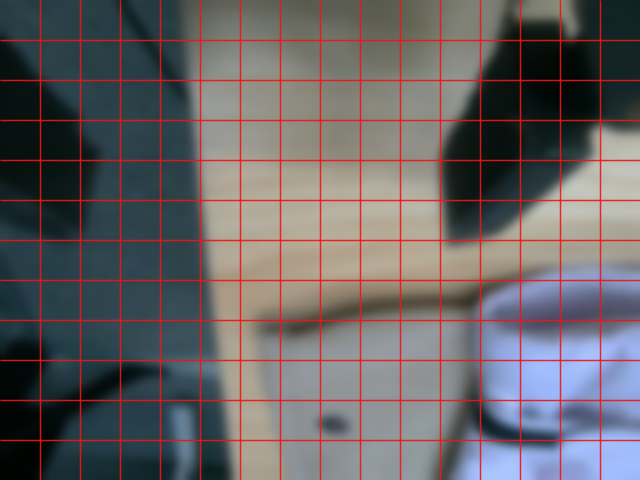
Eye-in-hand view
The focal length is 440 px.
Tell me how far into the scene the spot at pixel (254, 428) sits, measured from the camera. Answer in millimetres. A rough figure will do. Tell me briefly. Approximately 236 millimeters.
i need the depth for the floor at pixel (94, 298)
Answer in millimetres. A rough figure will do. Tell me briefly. Estimated at 1081 millimeters.
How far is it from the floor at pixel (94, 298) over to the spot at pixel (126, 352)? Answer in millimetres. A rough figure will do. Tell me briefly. ~221 millimeters
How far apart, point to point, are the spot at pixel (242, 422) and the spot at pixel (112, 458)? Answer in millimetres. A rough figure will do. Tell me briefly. Roughly 1791 millimeters in a straight line.
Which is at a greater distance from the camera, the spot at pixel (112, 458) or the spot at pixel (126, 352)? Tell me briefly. I think the spot at pixel (112, 458).
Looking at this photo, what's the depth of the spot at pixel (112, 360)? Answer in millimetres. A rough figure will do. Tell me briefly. The spot at pixel (112, 360) sits about 1246 millimeters away.
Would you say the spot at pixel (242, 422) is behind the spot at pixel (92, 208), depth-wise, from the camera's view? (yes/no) no
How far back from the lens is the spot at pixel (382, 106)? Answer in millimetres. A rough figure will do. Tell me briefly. It's 118 millimeters away.
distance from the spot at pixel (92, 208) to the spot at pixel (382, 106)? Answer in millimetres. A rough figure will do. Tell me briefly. About 931 millimeters, straight-line.
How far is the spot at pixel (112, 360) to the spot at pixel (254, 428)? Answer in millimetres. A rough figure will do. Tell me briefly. 1184 millimeters
